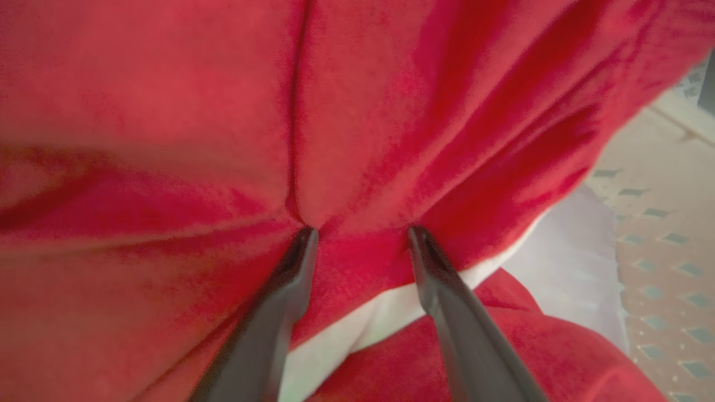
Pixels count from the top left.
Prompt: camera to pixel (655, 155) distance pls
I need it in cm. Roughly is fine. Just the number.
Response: 7

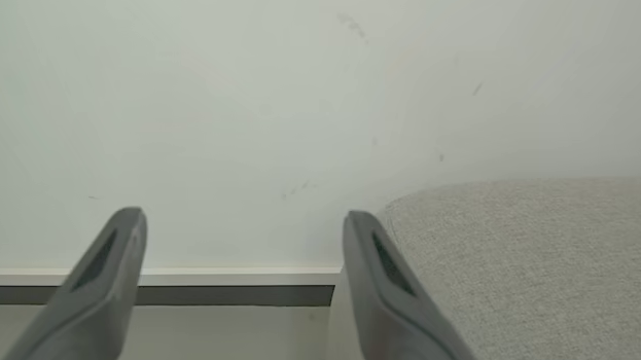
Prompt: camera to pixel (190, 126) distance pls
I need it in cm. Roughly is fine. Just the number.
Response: 64

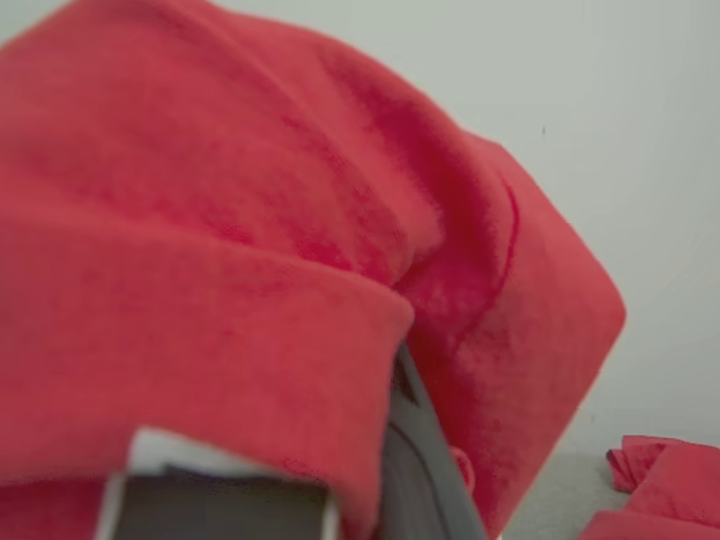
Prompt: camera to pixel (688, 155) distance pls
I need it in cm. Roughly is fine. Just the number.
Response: 62

